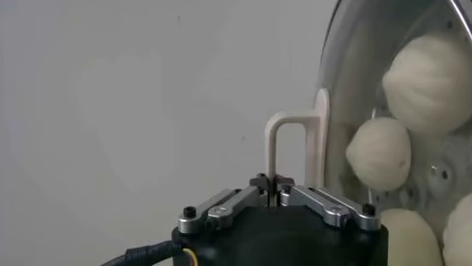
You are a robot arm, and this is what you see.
How wide is the steamed baozi at (379, 148), so I know how far to open the claw? Answer in a sentence.
Answer: I'd put it at 2.4 inches.
I want to know how far the steamed baozi at (379, 148) is from the camera. Tell me briefly.
Answer: 10.4 inches or so.
